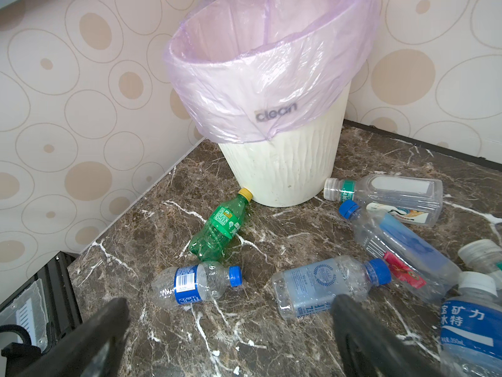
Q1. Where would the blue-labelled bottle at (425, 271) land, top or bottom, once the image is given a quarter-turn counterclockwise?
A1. top

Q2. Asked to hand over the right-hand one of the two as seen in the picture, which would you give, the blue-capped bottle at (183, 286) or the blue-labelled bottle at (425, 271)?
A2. the blue-labelled bottle

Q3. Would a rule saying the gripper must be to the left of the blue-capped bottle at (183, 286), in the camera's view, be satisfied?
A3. no

